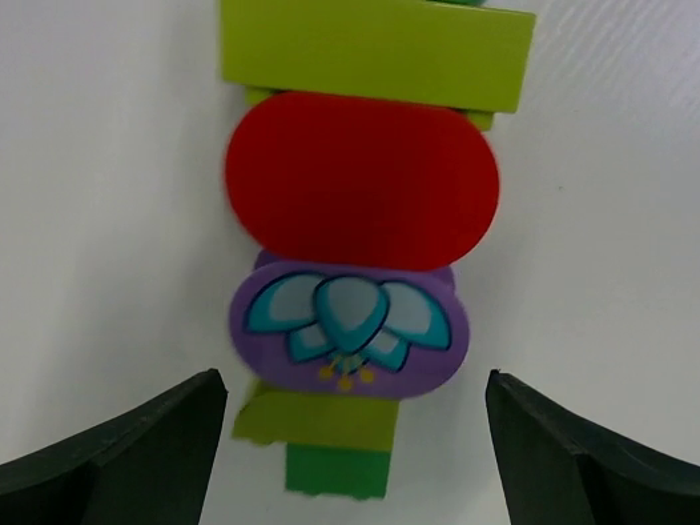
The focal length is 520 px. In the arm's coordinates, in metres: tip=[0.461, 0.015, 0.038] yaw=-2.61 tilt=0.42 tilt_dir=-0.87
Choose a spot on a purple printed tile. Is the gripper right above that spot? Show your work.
Purple printed tile: at (314, 327)
Spot straight below the gripper: (354, 385)
Offset right in the picture ≈ -0.009 m
Offset up in the picture ≈ 0.022 m
Picture right, in the arm's axes = (cos(yaw), sin(yaw)) = (cos(-2.61), sin(-2.61)) = (-0.862, -0.507)
Picture up, in the arm's axes = (-sin(yaw), cos(yaw)) = (0.507, -0.862)
Move = offset right · picture right + offset up · picture up = -0.009 · (-0.862, -0.507) + 0.022 · (0.507, -0.862) = (0.019, -0.014) m
New position = tip + move = (0.461, 0.015) + (0.019, -0.014) = (0.480, 0.001) m
Distance to move = √(0.019² + (-0.014)²) = 0.024 m
Lined up (within 0.02 m)? 0.024 ≥ 0.02, so no
